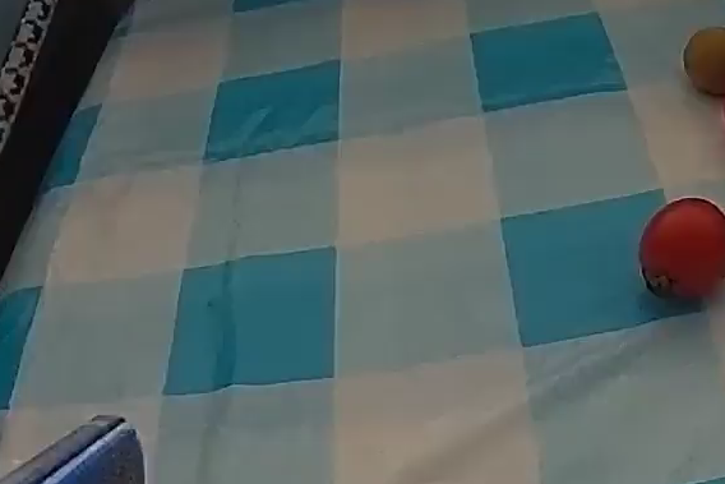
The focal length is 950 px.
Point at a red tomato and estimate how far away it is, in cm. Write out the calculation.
Position in the image: (688, 239)
Opposite edges: (686, 198), (686, 299)
Apparent span = 299 - 198 = 101 px
True span: about 2.8 cm
Distance from the camera = focal length * true span / apparent span = 950 * 2.8 / 101 = 26.3 cm
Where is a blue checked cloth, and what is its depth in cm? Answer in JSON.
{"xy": [355, 181], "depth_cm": 33.4}
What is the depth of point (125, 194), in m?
0.349
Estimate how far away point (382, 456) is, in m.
0.247
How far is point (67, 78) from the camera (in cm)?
43.5
